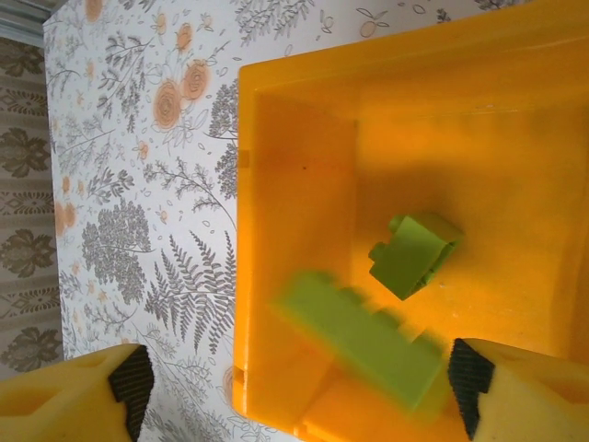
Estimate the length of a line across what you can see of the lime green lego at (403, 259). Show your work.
True size: about 4.0 cm
Edges: (384, 285), (437, 216)
Size in pixels = sqrt((437 - 384)^2 + (285 - 216)^2) = 87 px
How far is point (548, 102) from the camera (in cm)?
13.3
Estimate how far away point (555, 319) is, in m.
0.143
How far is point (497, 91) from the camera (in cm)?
12.4
